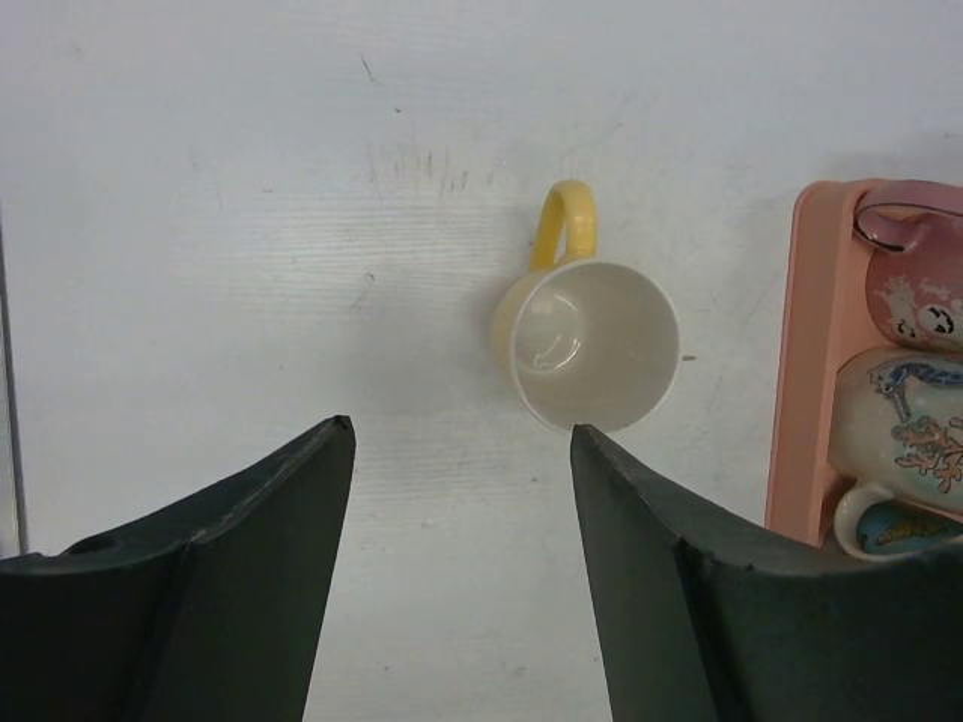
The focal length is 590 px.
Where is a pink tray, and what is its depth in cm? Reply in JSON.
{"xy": [828, 327], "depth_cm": 35.0}
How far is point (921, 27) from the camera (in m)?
0.37
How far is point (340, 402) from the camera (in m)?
0.35
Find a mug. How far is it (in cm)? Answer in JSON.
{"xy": [583, 330], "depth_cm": 36.4}
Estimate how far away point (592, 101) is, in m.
0.35
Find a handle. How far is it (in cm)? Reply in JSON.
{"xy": [888, 214], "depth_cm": 34.8}
